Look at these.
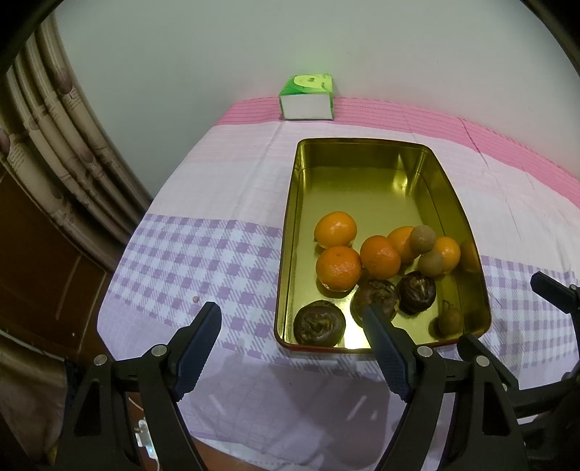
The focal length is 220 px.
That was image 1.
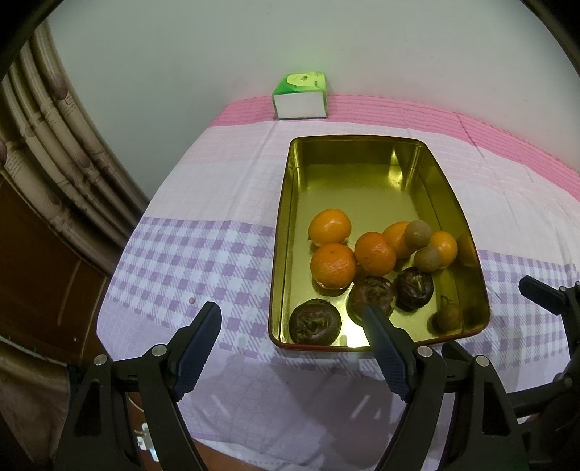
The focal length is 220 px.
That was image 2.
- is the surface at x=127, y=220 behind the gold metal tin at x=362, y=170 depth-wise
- yes
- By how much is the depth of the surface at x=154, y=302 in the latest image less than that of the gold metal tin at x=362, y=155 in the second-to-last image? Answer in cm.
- 4.6 centimetres
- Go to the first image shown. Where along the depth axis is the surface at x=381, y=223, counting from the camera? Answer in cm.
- approx. 23.2 centimetres
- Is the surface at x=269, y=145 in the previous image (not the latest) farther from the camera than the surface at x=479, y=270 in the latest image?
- yes
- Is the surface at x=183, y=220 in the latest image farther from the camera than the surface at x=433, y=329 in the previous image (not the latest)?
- yes
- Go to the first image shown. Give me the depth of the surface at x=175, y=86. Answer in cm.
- approx. 45.0 centimetres
